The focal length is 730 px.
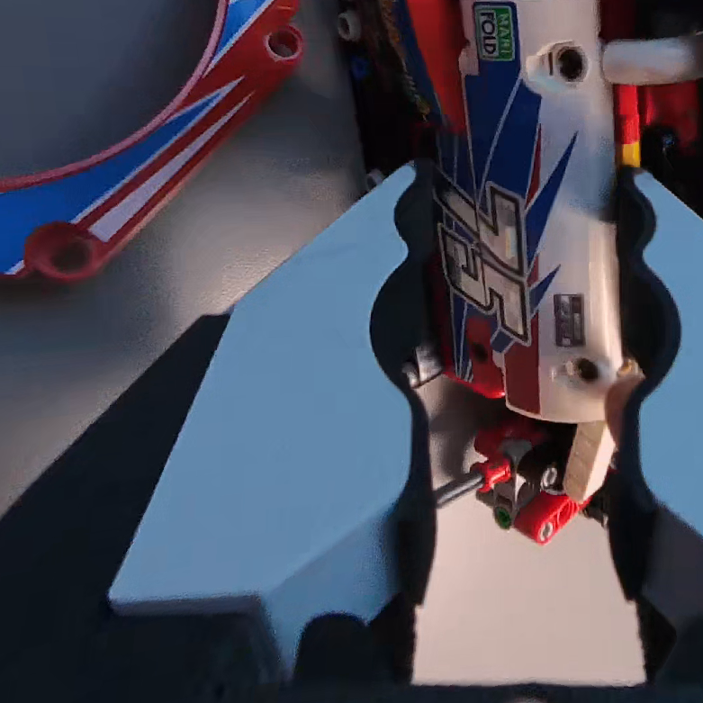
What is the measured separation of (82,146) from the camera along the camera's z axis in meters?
0.12

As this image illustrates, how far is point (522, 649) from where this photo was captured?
0.833ft

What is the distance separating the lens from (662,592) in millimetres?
74

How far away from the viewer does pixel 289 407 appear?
0.09m

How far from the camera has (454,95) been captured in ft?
0.43

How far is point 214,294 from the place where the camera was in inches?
5.71

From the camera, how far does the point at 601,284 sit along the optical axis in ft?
0.44

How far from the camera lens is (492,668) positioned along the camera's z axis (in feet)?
0.81

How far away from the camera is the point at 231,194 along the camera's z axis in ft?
0.46
